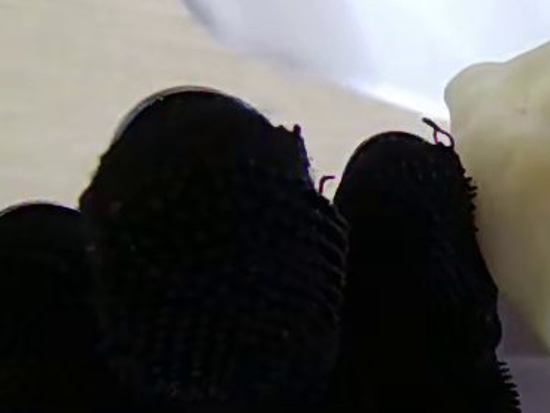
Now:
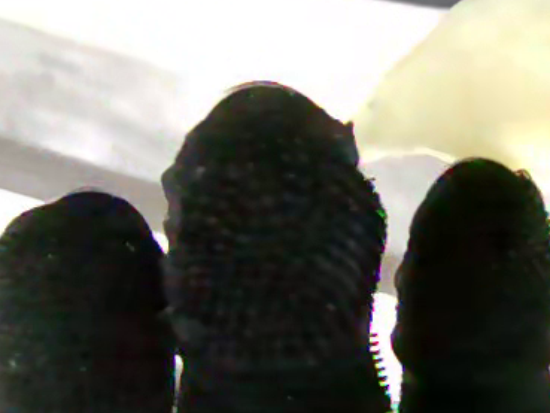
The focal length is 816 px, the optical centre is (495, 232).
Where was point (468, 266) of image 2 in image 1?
moved
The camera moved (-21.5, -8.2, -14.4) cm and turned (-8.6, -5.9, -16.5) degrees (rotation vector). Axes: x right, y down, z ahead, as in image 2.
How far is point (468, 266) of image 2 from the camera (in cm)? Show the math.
Same point in image 1: it moved, so can't triangulate
Estimated depth ≈ 10.9 cm
